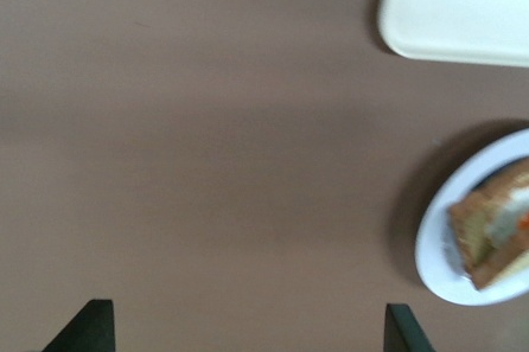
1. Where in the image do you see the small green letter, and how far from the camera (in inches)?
I can't answer that: there isn't a small green letter in the photo.
2. Is the plate at (437, 274) at a distance of less than 8.2 inches from the tips of the gripper fingers?
no
